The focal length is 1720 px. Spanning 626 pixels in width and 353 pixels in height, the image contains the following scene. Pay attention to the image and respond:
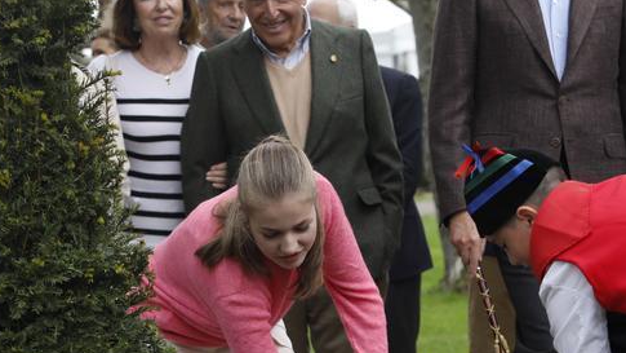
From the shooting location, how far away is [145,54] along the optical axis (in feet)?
22.5

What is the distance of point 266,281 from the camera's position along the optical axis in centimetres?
488

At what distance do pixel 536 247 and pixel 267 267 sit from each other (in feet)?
2.78

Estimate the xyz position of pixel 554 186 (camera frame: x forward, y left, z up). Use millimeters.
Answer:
(4767, -661, -29)

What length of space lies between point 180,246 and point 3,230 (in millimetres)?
1219

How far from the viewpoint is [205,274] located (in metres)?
4.89

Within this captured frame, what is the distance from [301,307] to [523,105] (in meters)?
1.23

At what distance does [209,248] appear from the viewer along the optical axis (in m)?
4.82

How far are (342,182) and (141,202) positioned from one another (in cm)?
80

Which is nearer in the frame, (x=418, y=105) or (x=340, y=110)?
(x=340, y=110)

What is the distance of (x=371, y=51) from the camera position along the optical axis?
22.1 feet

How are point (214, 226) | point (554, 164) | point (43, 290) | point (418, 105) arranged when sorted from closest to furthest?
point (43, 290)
point (214, 226)
point (554, 164)
point (418, 105)

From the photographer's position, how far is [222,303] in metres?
4.83

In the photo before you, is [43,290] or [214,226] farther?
[214,226]

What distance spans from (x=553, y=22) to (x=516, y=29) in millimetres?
154

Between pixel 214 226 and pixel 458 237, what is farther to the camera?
pixel 458 237

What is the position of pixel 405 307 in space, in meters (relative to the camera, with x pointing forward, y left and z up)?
(8.57, -0.46, -0.65)

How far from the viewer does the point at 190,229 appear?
5.04m

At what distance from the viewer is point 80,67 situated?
13.6 ft

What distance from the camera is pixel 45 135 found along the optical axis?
3963 millimetres

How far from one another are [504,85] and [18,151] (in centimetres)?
272

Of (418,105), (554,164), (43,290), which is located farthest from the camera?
(418,105)

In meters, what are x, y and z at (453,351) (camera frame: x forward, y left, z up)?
(13.07, -1.06, -1.32)
